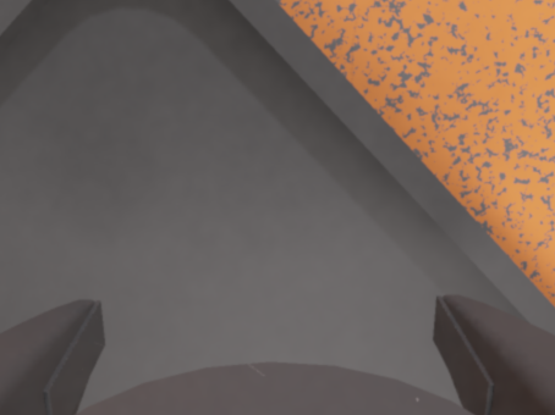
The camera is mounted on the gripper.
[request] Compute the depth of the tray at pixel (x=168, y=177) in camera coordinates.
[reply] ~5.7 inches
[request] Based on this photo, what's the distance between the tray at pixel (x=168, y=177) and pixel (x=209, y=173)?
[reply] ~0.4 inches
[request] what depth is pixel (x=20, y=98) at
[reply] ~5.5 inches
